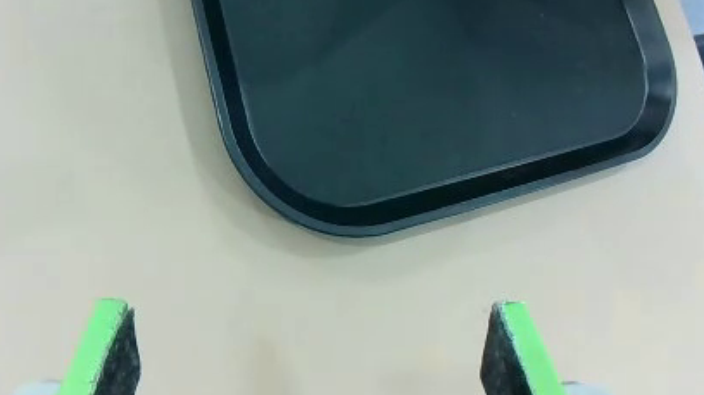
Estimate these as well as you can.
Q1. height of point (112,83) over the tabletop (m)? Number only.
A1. 0.000

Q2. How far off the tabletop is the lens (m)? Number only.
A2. 0.268

